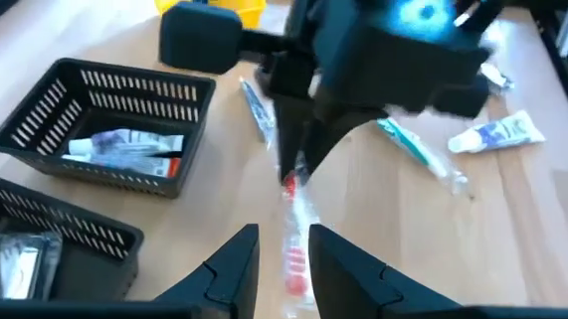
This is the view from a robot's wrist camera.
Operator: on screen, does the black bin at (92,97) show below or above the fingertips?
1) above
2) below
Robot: 1
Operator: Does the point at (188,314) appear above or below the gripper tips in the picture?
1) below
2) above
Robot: 1
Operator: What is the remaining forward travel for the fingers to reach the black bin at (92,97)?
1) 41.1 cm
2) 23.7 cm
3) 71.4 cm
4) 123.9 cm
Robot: 2
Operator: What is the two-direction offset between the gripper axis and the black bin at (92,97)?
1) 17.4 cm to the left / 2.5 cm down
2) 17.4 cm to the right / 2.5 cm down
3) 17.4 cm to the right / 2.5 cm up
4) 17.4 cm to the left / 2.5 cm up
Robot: 4
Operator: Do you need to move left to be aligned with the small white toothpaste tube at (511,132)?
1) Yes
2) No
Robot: 2
